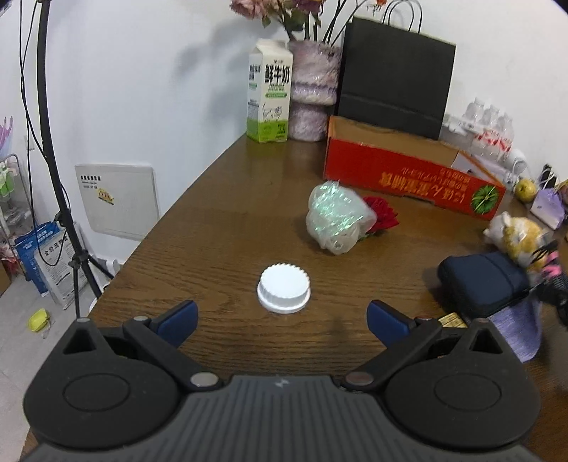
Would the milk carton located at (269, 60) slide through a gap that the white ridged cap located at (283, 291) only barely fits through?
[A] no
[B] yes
A
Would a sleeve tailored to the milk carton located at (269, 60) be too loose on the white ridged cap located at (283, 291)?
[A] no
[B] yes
B
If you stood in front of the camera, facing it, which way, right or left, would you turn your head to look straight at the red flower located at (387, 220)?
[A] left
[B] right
A
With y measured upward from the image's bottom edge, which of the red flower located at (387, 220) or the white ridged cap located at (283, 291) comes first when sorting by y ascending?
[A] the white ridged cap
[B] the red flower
A
